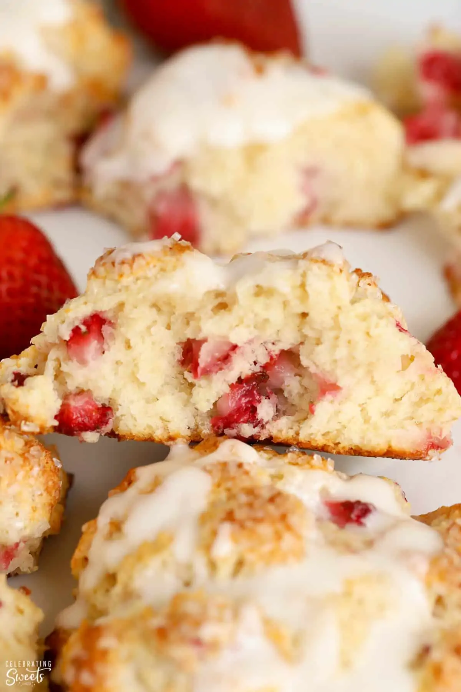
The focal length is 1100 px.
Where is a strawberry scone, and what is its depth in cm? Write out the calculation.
Pixel: (244, 151)
Edges: (81, 159), (402, 145)
Size in the image = √((402 - 81)² + (159 - 145)²) = 321 px
Real size ≈ 7.8 cm
Depth = focal length × real size / size in the image = 1100 × 7.8 / 321 = 26.7 cm
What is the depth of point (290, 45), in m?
0.30
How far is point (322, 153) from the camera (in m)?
0.27
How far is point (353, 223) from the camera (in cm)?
27.9
